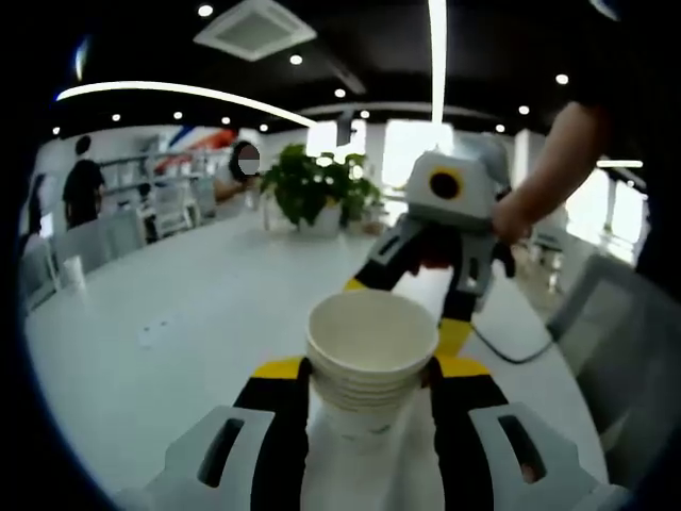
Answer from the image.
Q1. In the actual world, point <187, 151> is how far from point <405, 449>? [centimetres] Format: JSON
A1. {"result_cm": 549.2}

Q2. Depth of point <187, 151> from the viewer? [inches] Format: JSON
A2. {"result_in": 127.9}

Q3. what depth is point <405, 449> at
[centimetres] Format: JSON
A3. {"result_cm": 13.7}

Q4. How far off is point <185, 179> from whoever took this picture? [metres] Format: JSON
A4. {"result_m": 3.263}

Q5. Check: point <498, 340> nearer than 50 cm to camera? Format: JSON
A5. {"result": true}

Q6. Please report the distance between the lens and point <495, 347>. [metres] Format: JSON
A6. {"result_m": 0.256}

